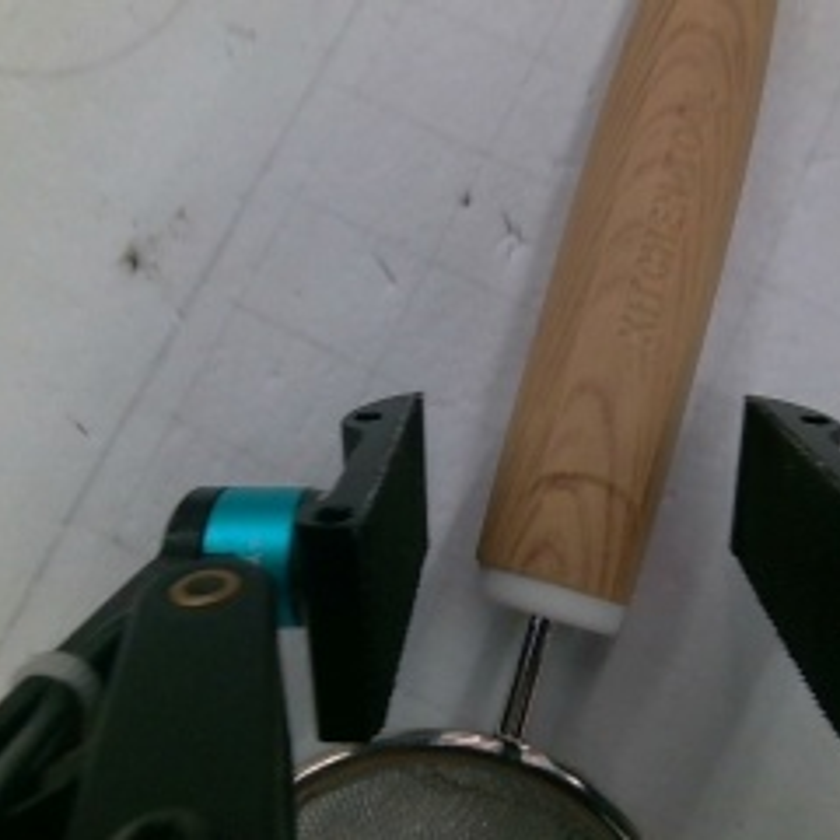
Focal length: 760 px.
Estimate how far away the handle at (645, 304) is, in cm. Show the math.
True size ≈ 2.2 cm
Edge pixels: (553, 279), (705, 321)
Apparent size = √((705 - 553)² + (321 - 279)²) = 158 px
Distance from the camera = focal length × true size / apparent size = 760 × 2.2 / 158 = 10.6 cm
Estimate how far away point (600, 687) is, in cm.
11.2
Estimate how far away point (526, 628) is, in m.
0.11
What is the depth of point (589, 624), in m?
0.10
